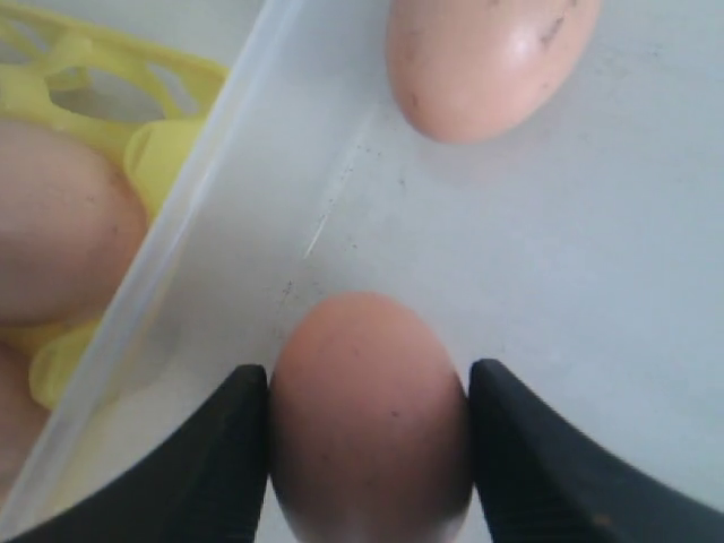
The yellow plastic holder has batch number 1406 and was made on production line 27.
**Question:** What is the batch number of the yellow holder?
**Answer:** Batch number 1406.

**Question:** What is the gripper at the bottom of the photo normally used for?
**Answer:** It is used to grasp and pick up objects.

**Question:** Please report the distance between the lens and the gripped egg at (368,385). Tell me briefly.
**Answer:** Roughly 10.1 centimetres.

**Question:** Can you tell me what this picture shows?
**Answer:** A dark two-fingered gripper is around a brownish-pink egg on a pale surface, with another egg nearby and more beside a yellow plastic holder on the left.

